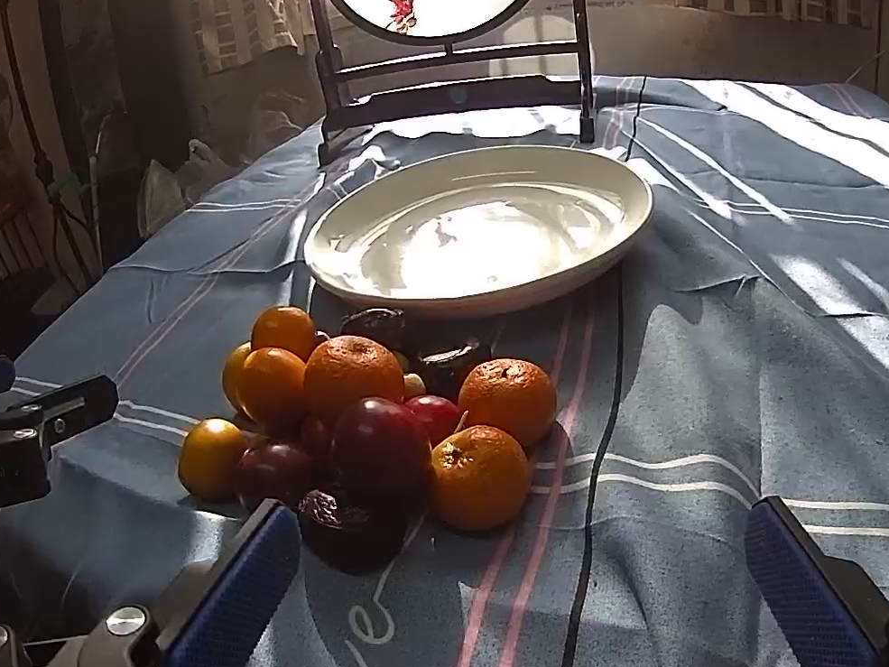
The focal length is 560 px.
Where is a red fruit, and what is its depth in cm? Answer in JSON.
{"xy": [377, 443], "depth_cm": 19.9}
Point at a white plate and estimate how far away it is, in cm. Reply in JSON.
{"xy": [483, 231], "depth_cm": 42.1}
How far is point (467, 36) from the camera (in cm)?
62.2
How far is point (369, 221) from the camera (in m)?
0.448
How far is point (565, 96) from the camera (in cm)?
64.7
